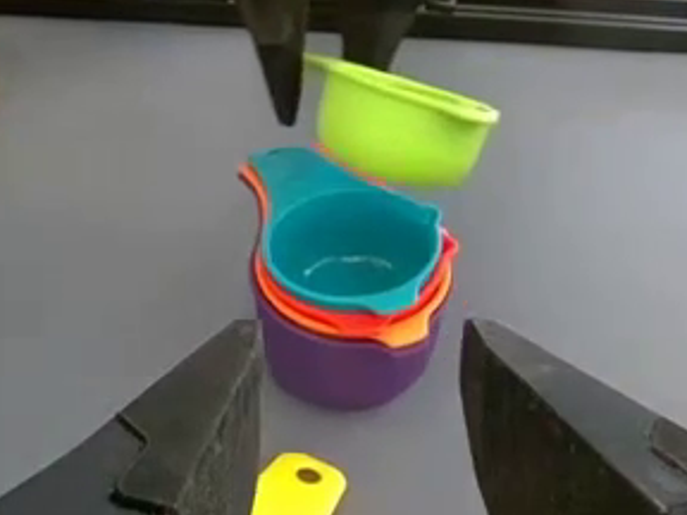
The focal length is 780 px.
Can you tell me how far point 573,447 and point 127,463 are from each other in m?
0.042

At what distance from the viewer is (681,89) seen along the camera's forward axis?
0.541 meters

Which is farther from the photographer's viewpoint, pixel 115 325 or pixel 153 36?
pixel 153 36

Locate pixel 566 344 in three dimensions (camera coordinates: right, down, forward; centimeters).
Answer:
(10.2, 4.0, 36.2)

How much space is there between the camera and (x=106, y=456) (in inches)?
2.61

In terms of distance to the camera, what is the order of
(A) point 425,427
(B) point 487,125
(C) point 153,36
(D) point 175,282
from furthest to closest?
(C) point 153,36
(D) point 175,282
(A) point 425,427
(B) point 487,125

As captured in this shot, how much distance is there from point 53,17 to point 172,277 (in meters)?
0.328

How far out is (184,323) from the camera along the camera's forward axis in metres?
0.363

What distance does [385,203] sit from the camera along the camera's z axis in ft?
1.069

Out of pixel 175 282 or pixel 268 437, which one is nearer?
pixel 268 437

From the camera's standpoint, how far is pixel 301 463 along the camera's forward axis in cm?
30.5

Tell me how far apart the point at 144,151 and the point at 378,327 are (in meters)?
0.239

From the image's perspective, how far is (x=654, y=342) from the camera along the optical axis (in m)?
0.365

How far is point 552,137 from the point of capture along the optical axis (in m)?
0.490

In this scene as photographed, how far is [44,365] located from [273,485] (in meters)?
0.122

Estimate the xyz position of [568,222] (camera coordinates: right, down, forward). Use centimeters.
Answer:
(12.2, -1.9, 42.8)

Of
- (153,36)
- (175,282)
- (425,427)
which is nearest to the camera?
(425,427)

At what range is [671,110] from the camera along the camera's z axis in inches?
20.43

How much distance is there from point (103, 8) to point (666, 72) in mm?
424

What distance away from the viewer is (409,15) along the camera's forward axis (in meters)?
0.337

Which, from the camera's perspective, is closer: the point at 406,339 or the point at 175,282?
the point at 406,339

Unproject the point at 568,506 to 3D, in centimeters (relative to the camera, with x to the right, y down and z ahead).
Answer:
(2.2, 2.4, 7.7)

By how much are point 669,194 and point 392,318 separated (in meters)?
0.239
